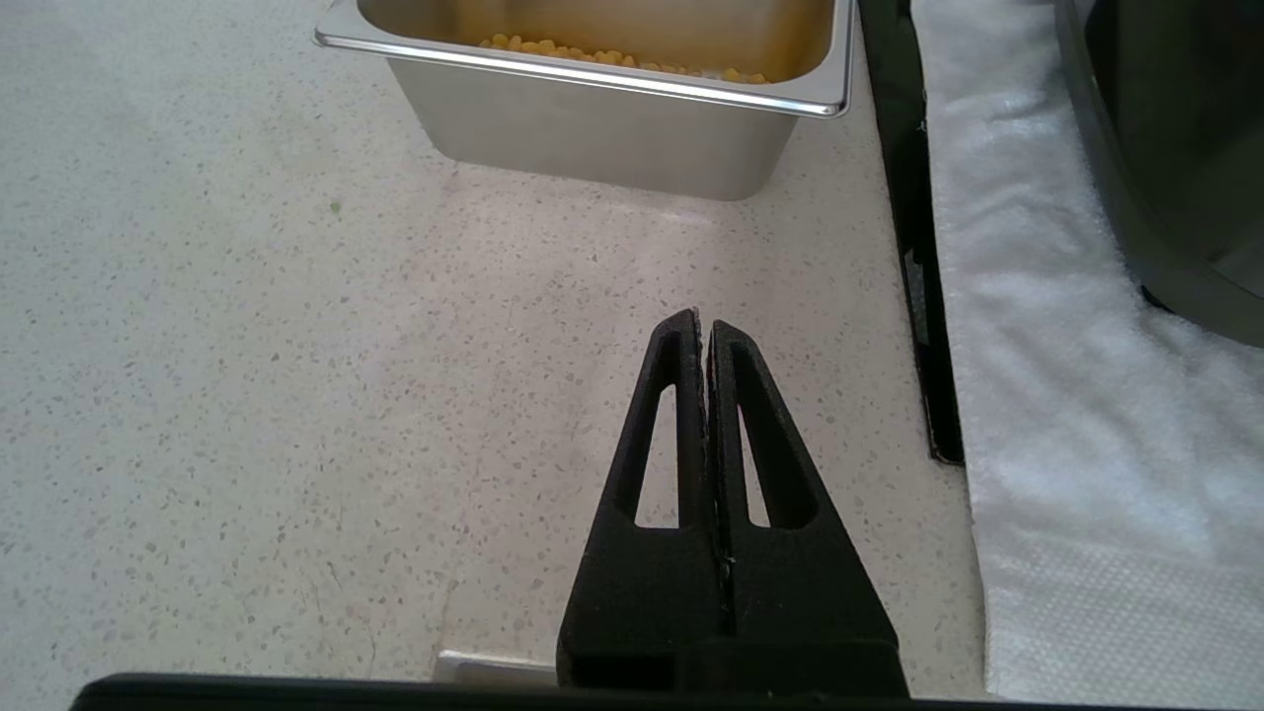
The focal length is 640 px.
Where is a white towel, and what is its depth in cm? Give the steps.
Location: (1066, 395)
Edges: (954, 369), (1228, 339)
Size in pixels = sqrt((1228 - 954)^2 + (369 - 339)^2) = 276 px
Actual size ≈ 12.6 cm
Distance from the camera = focal length * actual size / size in pixels = 640 * 12.6 / 276 = 29.2 cm
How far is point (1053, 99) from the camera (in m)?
0.342
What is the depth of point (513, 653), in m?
0.238
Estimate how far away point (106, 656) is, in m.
0.239
